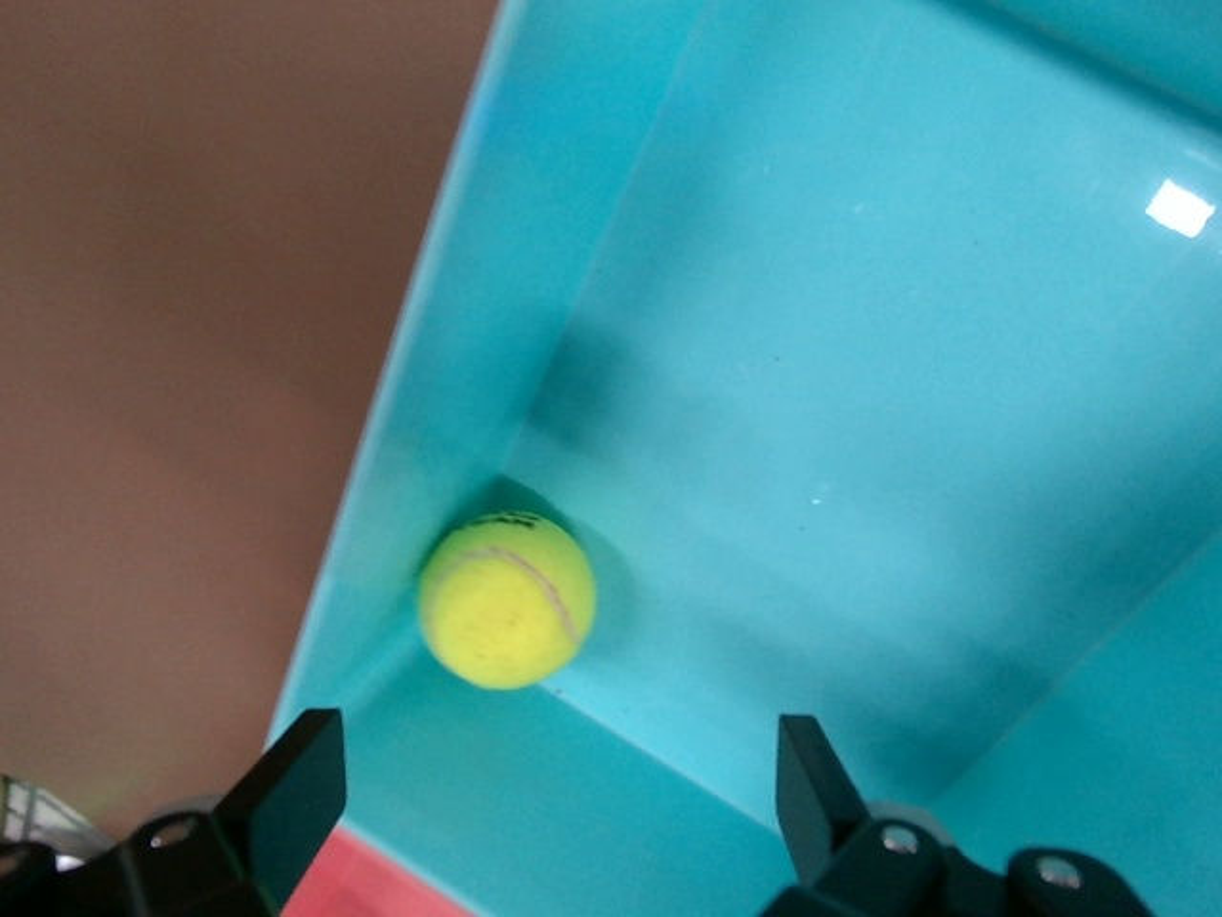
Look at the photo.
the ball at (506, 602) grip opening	6.6 centimeters
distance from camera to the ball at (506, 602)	26.2 centimeters
